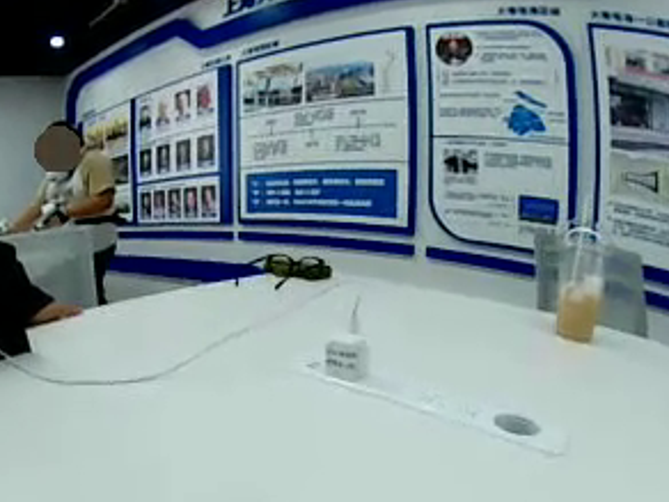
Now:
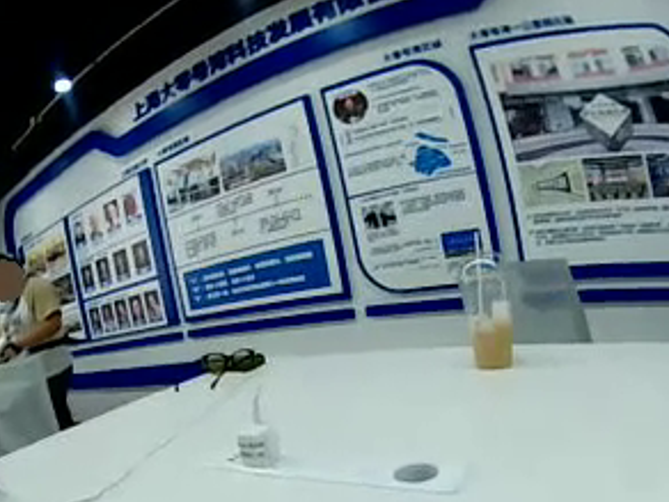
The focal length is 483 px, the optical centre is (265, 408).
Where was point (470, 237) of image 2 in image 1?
[548, 206]
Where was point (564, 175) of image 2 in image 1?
[655, 174]
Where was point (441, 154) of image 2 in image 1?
[536, 118]
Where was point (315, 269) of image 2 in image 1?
[383, 197]
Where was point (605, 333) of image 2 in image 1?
[658, 339]
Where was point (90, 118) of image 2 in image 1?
[178, 5]
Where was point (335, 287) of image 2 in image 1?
[400, 221]
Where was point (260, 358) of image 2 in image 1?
[327, 270]
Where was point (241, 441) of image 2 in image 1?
[332, 347]
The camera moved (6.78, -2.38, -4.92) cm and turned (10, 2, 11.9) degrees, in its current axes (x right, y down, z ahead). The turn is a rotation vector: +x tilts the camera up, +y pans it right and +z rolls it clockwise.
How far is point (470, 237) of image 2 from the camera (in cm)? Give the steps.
Match in image 1: (548, 206)
Lens distortion: too large to triangulate
Depth by eye ≈ 184.1 cm
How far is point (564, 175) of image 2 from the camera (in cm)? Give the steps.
Match in image 1: (655, 174)
Lens distortion: too large to triangulate
Depth by eye ≈ 149.1 cm
